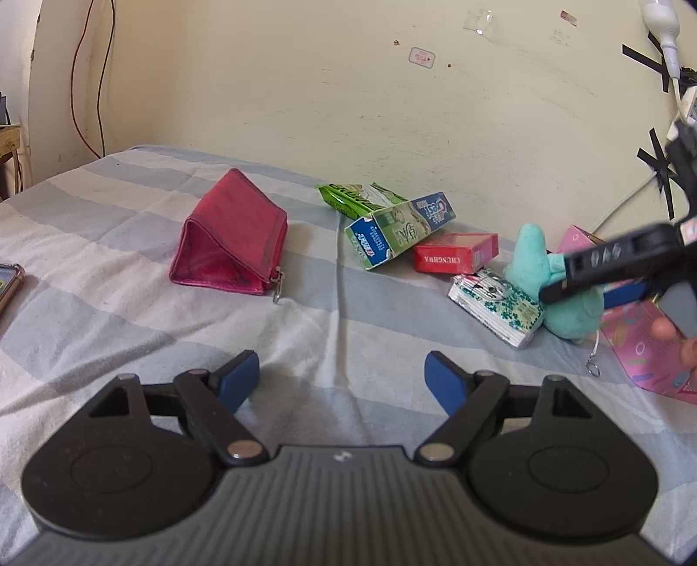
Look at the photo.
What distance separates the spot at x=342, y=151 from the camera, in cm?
44 centimeters.
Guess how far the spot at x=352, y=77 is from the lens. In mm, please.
381 millimeters.
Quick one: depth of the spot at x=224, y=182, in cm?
22 centimeters.
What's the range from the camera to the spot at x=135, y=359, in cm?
14 centimeters.
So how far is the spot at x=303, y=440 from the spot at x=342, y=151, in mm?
402 millimeters.
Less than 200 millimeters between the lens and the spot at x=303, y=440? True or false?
True.
